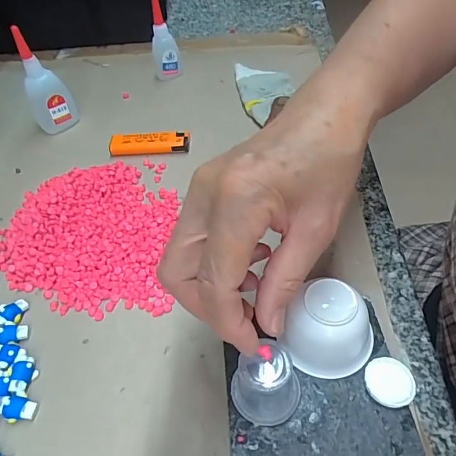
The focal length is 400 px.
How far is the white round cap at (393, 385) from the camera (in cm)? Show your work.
Endpoints: (364, 382), (415, 382)
True size ≈ 2.8 cm
Size in pixels = 415 − 364 = 51 px
Distance from the camera = focal length × true size / size in pixels = 400 × 2.8 / 51 = 22.0 cm
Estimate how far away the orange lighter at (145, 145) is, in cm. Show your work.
Endpoints: (108, 145), (190, 141)
True size ≈ 8.3 cm
Size in pixels = √((190 − 108)² + (145 − 141)²) = 82 px
Distance from the camera = focal length × true size / size in pixels = 400 × 8.3 / 82 = 40.5 cm
